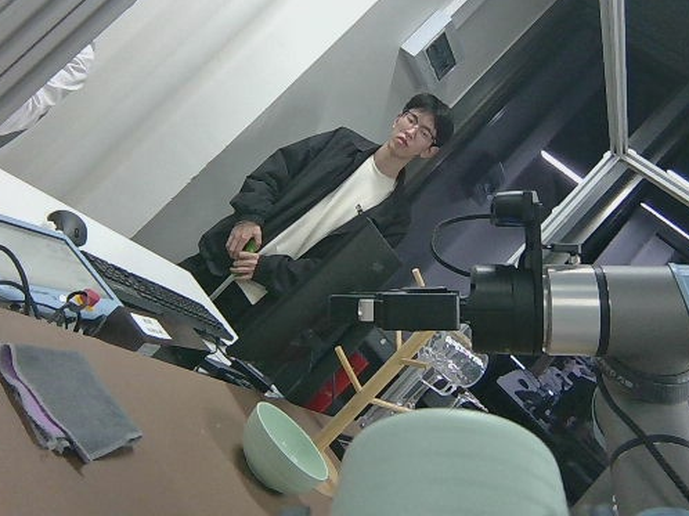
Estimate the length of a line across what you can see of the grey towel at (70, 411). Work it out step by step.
True size: about 12.8 cm
Opposite edges: (20, 344), (102, 454)
Size in pixels = sqrt((102 - 20)^2 + (454 - 344)^2) = 137 px
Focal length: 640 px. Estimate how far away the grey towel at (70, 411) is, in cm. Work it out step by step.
Distance from the camera = focal length * true size / size in pixels = 640 * 12.8 / 137 = 59.8 cm
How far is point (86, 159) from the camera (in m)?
2.565
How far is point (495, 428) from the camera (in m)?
0.148
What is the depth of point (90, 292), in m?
1.016
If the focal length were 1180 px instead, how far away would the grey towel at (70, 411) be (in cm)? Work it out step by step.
Distance from the camera = focal length * true size / size in pixels = 1180 * 12.8 / 137 = 110.2 cm
